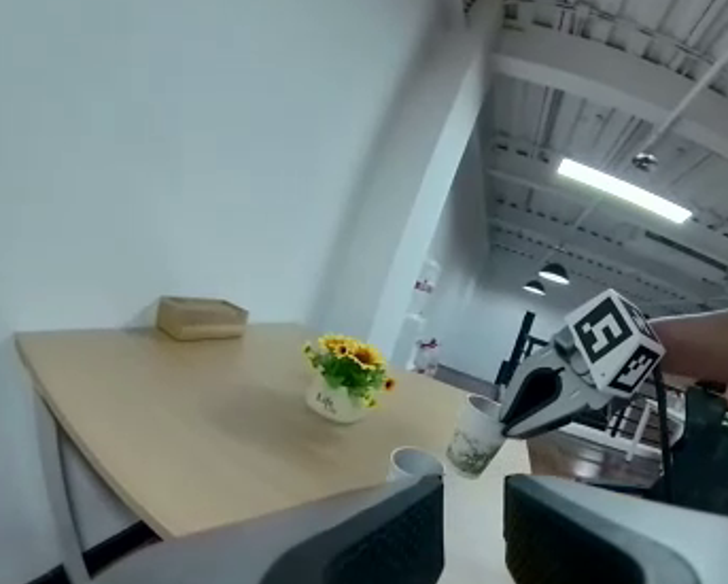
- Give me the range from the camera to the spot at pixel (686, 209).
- Looks like 150.6 centimetres.
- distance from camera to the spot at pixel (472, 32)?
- Close to 142.4 centimetres.
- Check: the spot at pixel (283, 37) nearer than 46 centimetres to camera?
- No
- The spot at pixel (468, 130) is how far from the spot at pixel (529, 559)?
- Close to 208.1 centimetres.
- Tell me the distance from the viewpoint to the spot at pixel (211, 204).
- 88.7 centimetres, roughly.
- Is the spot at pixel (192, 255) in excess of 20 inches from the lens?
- Yes
